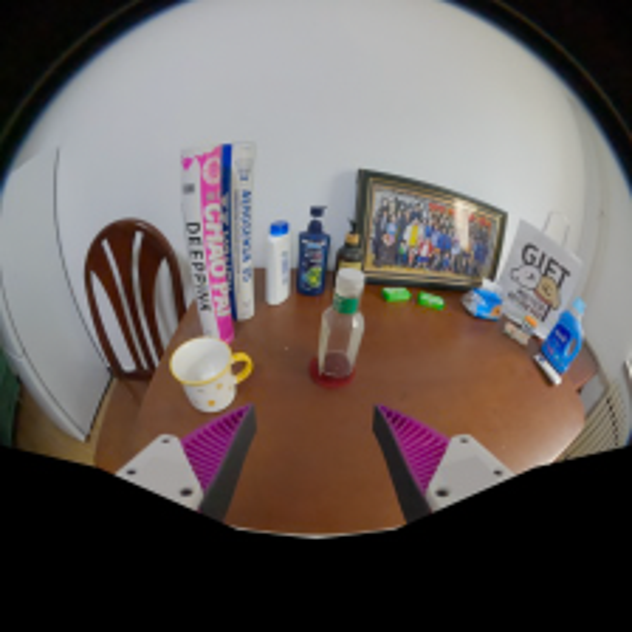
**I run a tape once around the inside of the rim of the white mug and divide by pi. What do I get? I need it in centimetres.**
8.9

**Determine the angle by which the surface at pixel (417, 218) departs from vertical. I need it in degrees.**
10

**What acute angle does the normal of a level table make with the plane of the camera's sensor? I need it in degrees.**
36

